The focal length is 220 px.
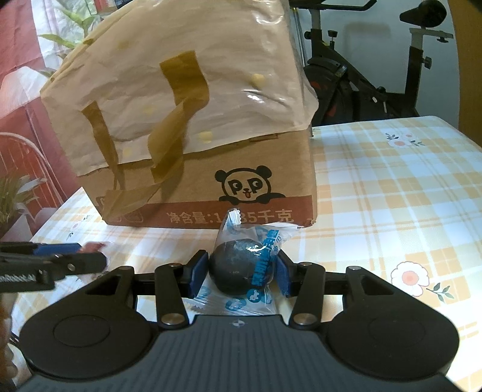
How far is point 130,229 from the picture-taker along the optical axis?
26.9 cm

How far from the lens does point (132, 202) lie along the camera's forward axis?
0.560 ft

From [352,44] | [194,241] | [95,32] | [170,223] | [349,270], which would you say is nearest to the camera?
[349,270]

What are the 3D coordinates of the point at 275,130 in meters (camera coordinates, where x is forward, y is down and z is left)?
(0.142, -0.045, -0.024)

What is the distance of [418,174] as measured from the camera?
19.3 centimetres

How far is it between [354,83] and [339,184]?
1.038 meters

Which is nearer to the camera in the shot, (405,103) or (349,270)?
(349,270)

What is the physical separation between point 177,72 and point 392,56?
130.4 centimetres

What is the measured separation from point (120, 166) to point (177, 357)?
20.1 cm

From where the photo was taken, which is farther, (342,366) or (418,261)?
(418,261)

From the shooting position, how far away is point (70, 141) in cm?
20.7

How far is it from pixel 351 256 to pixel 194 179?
0.141 metres

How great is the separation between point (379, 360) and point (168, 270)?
0.084 meters

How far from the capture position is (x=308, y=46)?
127.8cm

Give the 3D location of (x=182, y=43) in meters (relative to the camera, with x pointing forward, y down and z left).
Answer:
(0.116, -0.100, 0.037)

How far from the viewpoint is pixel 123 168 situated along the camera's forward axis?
0.654ft

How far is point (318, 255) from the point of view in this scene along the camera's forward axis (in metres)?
0.161

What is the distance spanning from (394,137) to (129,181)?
1.183 feet

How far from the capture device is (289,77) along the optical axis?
0.391 feet

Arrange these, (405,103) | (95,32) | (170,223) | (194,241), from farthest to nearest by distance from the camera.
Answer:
(405,103) > (170,223) > (194,241) > (95,32)

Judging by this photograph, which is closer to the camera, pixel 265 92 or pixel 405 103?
pixel 265 92

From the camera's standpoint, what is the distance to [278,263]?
0.376 feet

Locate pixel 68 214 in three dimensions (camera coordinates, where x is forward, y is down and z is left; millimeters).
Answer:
(390, 35, 377)
